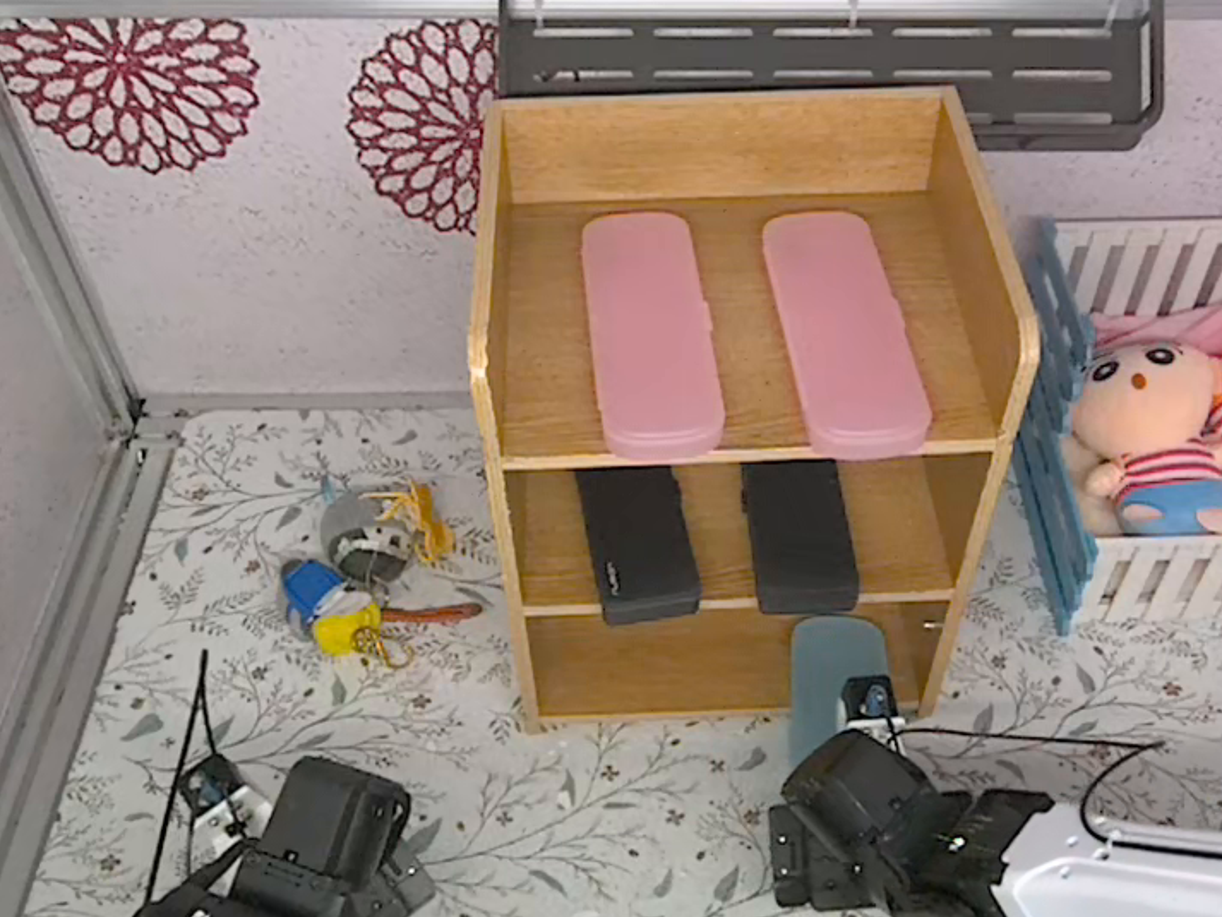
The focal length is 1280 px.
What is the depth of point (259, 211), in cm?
111.9
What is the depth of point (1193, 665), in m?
1.051
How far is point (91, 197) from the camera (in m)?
1.104
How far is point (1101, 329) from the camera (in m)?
1.145
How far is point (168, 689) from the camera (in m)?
1.043
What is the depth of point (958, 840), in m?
0.672
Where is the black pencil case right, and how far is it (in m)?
(806, 497), 0.925 m
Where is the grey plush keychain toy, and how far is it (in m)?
(365, 551), 1.052 m
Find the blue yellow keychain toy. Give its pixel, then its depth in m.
(345, 621), 1.034 m
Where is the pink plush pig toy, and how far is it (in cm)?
(1144, 395), 103.0 cm
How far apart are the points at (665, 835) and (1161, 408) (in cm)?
52.4
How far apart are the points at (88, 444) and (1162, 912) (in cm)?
109.0
